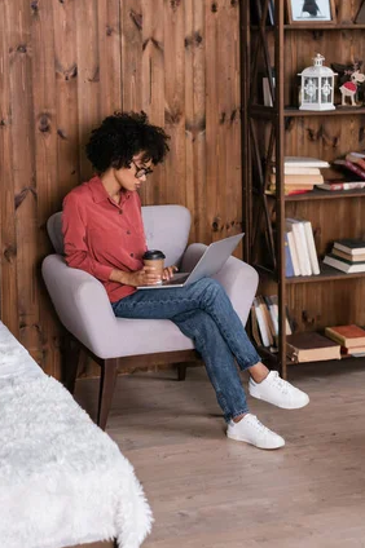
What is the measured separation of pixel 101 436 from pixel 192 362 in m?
1.67

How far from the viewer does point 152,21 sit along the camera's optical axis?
14.3ft

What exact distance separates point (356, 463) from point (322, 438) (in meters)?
0.24

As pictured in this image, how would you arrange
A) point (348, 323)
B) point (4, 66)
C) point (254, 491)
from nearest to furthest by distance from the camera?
point (254, 491) → point (4, 66) → point (348, 323)

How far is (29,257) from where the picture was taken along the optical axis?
14.2 ft

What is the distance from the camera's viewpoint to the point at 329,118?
470 cm

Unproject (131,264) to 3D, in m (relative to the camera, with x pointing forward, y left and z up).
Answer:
(4.03, 0.21, 0.04)

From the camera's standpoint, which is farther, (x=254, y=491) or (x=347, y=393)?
(x=347, y=393)

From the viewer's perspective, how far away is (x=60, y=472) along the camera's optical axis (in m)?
2.46

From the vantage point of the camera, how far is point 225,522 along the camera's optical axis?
3.12 meters

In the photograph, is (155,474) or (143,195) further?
(143,195)

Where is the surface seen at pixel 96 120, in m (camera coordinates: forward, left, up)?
(4.34, 0.38, 0.67)

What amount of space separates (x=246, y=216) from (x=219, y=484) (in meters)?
1.59

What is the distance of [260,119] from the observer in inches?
180

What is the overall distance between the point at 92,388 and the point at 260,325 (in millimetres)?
814

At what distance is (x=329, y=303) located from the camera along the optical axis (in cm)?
491

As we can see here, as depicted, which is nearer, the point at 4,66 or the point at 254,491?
the point at 254,491

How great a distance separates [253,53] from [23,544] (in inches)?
108

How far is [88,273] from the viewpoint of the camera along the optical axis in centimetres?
387

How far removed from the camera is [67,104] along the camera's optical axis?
428 cm

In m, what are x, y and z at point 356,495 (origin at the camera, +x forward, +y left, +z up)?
(3.30, -0.56, -0.72)

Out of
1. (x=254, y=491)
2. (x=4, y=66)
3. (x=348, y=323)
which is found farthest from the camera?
(x=348, y=323)

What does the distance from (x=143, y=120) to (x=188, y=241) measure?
71cm
